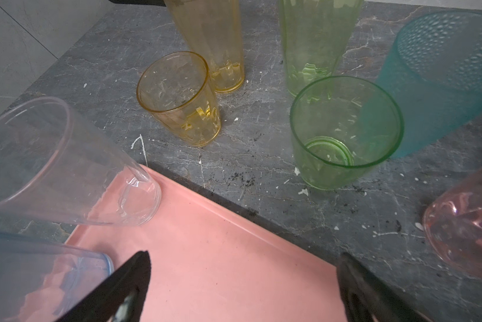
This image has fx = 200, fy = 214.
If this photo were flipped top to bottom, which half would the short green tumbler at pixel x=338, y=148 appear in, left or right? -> Right.
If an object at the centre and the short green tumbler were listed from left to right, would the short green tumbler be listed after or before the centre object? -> After.
